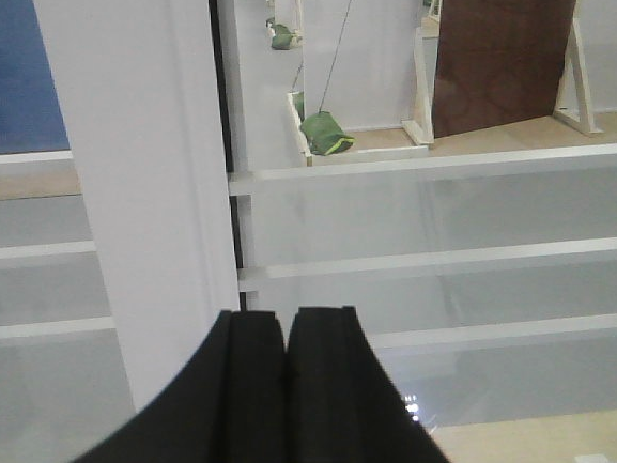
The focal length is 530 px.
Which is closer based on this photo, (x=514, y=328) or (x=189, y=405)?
(x=189, y=405)

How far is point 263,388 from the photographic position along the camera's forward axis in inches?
3.55

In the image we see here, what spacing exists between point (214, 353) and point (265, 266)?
27.2 centimetres

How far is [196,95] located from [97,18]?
0.06 meters

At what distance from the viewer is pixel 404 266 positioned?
14.01 inches

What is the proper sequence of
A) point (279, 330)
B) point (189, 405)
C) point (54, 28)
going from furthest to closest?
point (54, 28), point (279, 330), point (189, 405)

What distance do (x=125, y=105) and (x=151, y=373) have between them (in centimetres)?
16.2

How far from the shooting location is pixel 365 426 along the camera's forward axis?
0.08m

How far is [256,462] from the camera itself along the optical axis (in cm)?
7.6

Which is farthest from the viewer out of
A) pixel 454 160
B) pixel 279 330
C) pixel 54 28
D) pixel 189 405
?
pixel 454 160

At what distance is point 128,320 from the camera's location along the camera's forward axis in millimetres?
333

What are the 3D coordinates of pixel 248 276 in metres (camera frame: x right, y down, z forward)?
(-0.042, 0.032, 0.367)

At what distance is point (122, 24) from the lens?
0.26m

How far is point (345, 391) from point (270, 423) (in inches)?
0.54

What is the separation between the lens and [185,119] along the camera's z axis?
289 millimetres

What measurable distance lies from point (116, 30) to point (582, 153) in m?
0.28

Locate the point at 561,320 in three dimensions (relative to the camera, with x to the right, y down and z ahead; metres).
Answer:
(0.183, 0.064, 0.393)

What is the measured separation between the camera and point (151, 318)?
0.33 meters

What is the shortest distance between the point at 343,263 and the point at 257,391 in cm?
27.2

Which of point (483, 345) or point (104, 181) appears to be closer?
point (104, 181)

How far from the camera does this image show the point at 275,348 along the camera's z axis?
0.331ft

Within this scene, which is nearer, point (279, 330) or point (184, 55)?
point (279, 330)

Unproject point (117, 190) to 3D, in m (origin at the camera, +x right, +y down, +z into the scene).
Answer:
(-0.109, -0.023, 0.295)
